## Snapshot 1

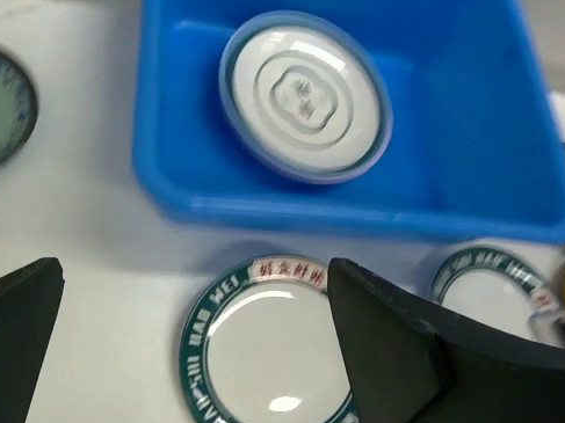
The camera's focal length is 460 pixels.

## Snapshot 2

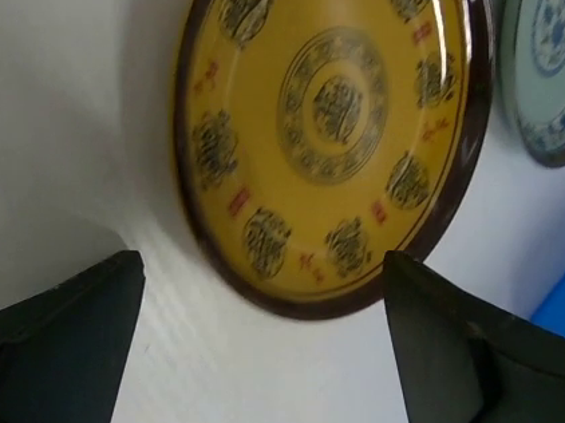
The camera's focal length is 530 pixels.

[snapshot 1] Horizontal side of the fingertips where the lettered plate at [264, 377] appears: right
